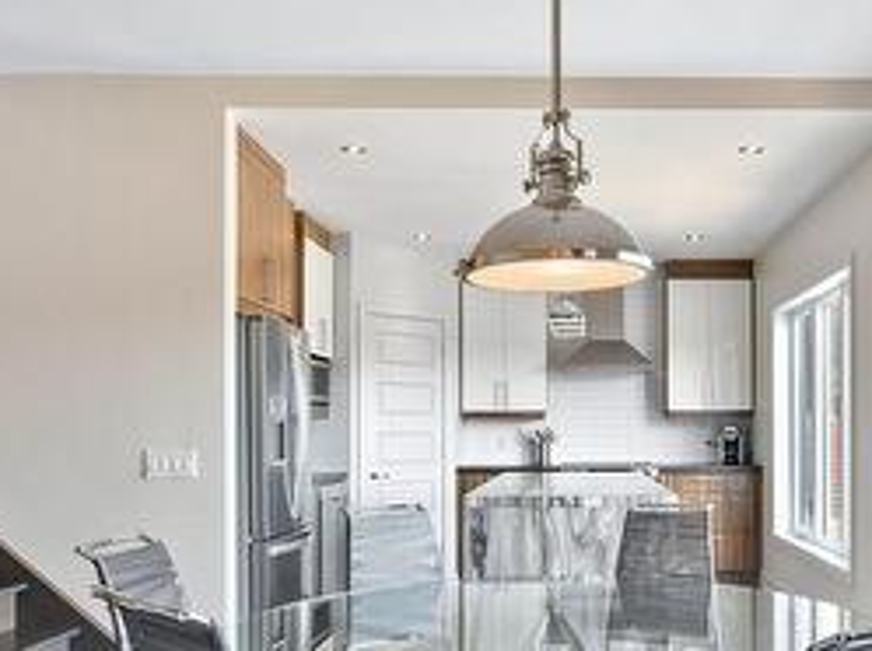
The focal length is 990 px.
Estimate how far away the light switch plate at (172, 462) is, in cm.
392.0
